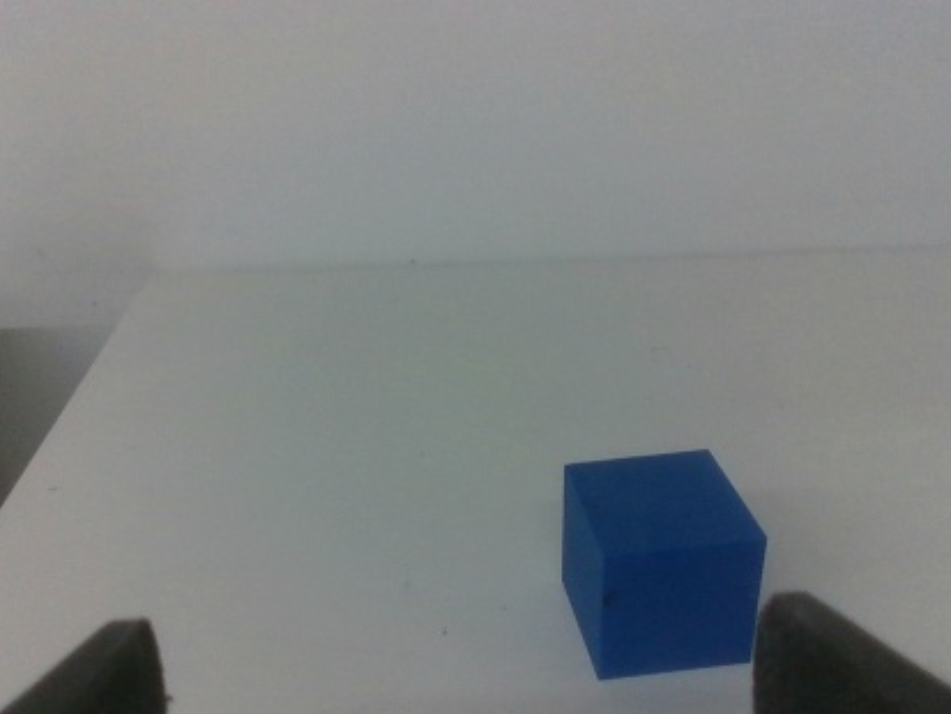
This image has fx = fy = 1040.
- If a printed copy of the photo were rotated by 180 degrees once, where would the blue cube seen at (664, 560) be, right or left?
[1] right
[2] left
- [2]
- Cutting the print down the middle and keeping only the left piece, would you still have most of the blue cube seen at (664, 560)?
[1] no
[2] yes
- [1]
